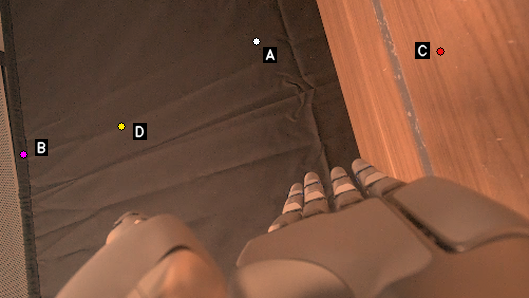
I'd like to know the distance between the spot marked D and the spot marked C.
0.665 metres

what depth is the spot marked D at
0.620 metres

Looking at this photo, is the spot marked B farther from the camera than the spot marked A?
yep

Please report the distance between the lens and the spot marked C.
0.168 metres

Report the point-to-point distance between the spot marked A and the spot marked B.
0.691 metres

